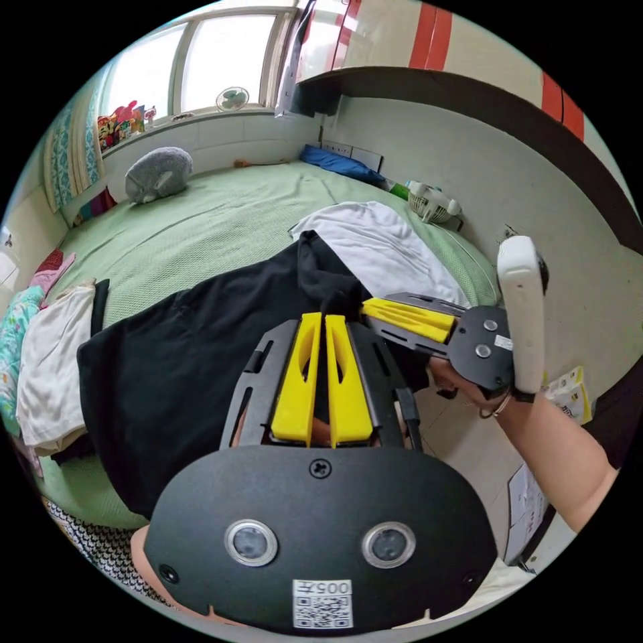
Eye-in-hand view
How far is the small white fan at (432,201) from me, looking through this camera?
1) 2576 millimetres
2) 4639 millimetres
3) 794 millimetres
4) 1431 millimetres
3) 794 millimetres
How far is point (287,232) from me, looking through this camera?
1) 885 millimetres
2) 564 millimetres
3) 1390 millimetres
2) 564 millimetres
How far is the black short sleeve shirt at (187,368) from me, looking through this camera?
1) 630 millimetres
2) 2939 millimetres
3) 1361 millimetres
4) 292 millimetres
4) 292 millimetres
How far is the white garment at (378,241) from me, looking through this camera?
1) 204 millimetres
2) 448 millimetres
3) 663 millimetres
4) 302 millimetres
2) 448 millimetres
